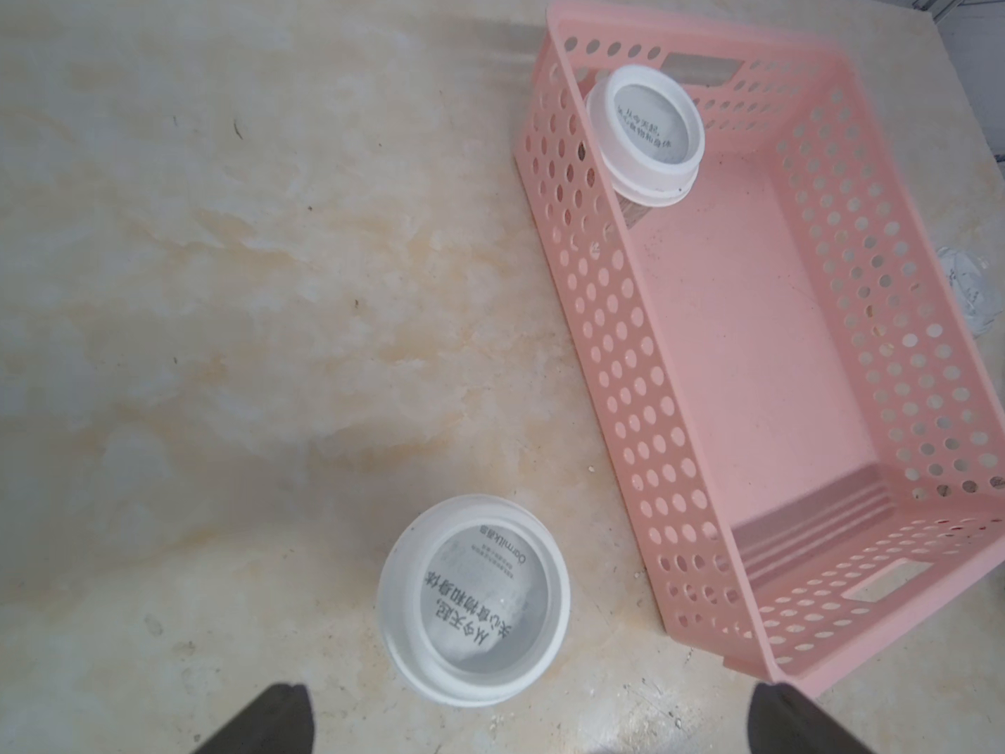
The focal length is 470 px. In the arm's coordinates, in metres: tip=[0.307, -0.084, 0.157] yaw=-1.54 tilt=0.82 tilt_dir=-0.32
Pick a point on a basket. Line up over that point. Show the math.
Basket: pixel (773, 362)
Going straight down, the gripper lands at: (435, 643)
Error right in the picture ≈ 0.254 m
Error up in the picture ≈ 0.162 m
Picture right, in the arm's axes = (cos(yaw), sin(yaw)) = (cos(-1.54), sin(-1.54)) = (0.031, -1.000)
Picture up, in the arm's axes = (-sin(yaw), cos(yaw)) = (1.000, 0.031)
Move = error right × picture right + error up × picture up = 0.254 × (0.031, -1.000) + 0.162 × (1.000, 0.031) = (0.170, -0.249) m
Goal = tip + move = (0.307, -0.084) + (0.170, -0.249) = (0.477, -0.333) m
Distance to move = √(0.170² + (-0.249)²) = 0.301 m
Already lined up (within 0.02 m)? 0.301 ≥ 0.02, so no
